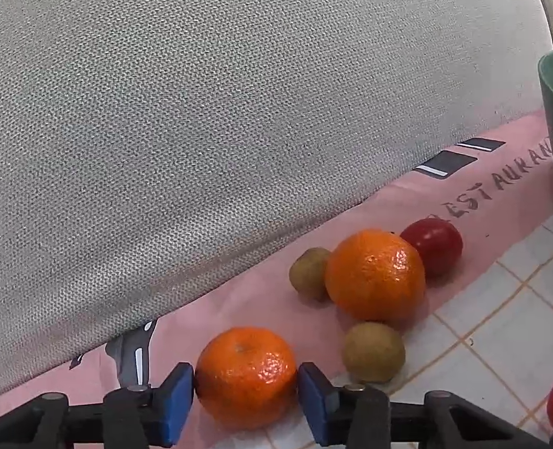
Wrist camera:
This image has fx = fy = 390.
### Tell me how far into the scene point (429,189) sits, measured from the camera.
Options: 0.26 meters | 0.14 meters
0.26 meters

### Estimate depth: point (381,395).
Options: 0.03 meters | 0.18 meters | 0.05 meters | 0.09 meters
0.09 meters

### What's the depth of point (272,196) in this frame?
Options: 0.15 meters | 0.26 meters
0.26 meters

